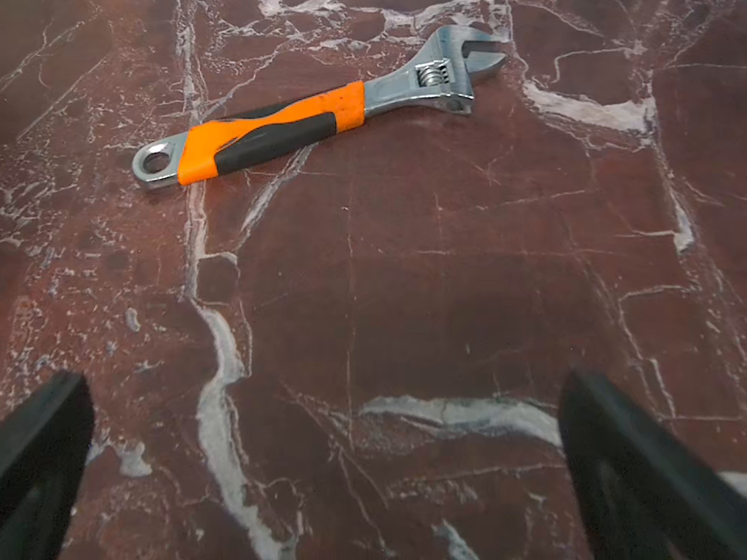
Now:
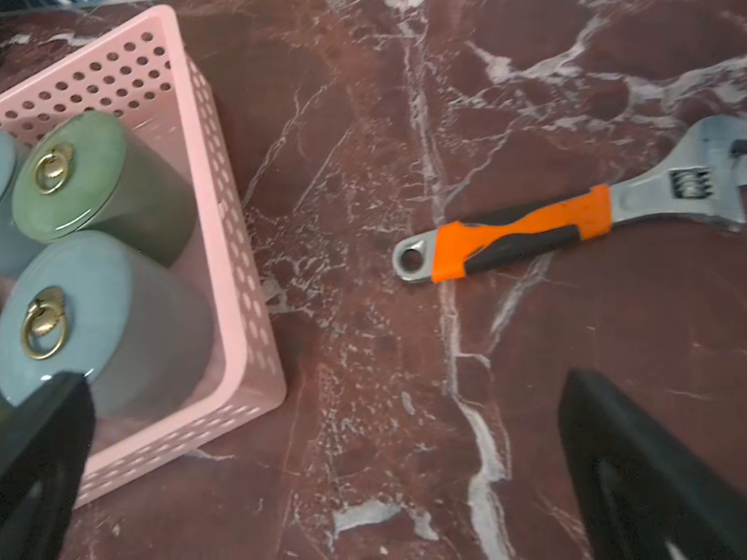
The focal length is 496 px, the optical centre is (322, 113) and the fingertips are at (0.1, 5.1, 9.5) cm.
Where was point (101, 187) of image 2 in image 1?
out of view
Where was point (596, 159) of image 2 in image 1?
[355, 70]
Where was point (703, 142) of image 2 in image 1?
[441, 43]
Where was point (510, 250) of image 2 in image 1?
[265, 139]
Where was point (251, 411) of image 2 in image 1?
out of view
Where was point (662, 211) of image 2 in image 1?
[408, 97]
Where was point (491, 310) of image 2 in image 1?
[244, 207]
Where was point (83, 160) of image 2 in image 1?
out of view
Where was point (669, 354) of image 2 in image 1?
[416, 221]
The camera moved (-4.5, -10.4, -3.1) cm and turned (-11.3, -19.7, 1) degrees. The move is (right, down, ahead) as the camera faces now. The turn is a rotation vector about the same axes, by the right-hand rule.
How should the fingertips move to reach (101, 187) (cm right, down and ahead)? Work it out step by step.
Same point in image 1: out of view, so can't triangulate
Depth ≈ 28.6 cm
Right of the camera ≈ -12.7 cm
Down from the camera ≈ 3.9 cm
From the fingertips = (right, down, depth) − fingertips = (-12.7, 3.9, 28.6) − (0.1, 5.1, 9.5) = (-12.8, -1.2, 19.1) cm
Between the fingers? no
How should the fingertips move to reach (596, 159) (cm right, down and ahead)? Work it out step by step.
Same point in image 1: (355, 70)
Lens distortion: small
Without the rotation = (355, 70) rotated by (11.3, 19.7, -1) degrees = (542, -44)
Disparity in y = -44 − 159 = -203 px
Pixels from centre = -44 − 113 = -157 px
Depth = (focal length × move down − pixels from centre × move ahead) / disparity = (496 × (-10.4) − (-157) × (-3.1)) / (-203) = (-5158.4 − 486.7) / (-203) = -5645.1 / (-203) = 27.8 cm
Right of the camera ≈ 15.4 cm
Down from the camera ≈ 2.4 cm
From the fingertips = (right, down, depth) − fingertips = (15.4, 2.4, 27.8) − (0.1, 5.1, 9.5) = (15.3, -2.7, 18.3) cm
Between the fingers? no
